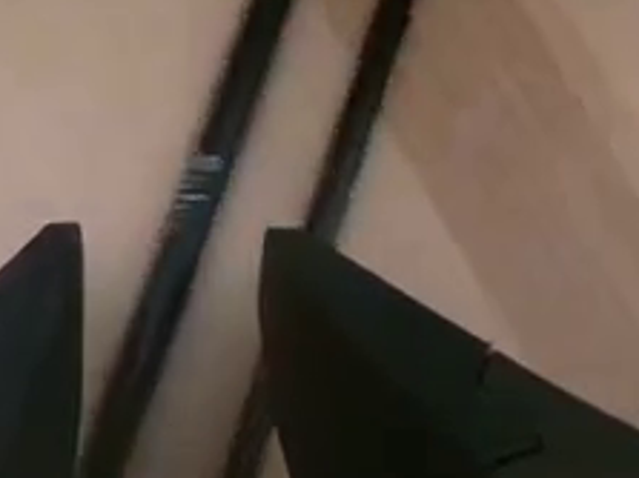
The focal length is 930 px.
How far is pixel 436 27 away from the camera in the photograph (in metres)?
0.137

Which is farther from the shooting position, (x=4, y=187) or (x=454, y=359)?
(x=4, y=187)

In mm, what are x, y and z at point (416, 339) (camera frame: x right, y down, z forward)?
(7, 8, 80)

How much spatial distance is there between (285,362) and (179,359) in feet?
0.076

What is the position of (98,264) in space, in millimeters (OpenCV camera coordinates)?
(-28, 3, 116)

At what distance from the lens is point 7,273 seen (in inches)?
3.41

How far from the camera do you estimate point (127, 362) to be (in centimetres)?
11.3

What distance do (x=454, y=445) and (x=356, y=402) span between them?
0.015 metres

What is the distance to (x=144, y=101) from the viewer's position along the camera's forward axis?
12.3 cm

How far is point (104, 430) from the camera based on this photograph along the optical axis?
110mm

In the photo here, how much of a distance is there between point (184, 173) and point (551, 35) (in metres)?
0.057

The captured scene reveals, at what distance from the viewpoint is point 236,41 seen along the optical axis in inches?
5.00

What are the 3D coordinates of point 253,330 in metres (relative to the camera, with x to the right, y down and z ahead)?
(-0.009, 0.011, 0.119)

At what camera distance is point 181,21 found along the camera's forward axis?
0.127 metres

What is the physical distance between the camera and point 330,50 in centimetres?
13.2

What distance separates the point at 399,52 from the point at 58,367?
0.074 metres

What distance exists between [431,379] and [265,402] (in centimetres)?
4.6

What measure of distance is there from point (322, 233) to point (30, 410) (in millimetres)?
61

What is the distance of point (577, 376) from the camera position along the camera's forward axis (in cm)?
12.8
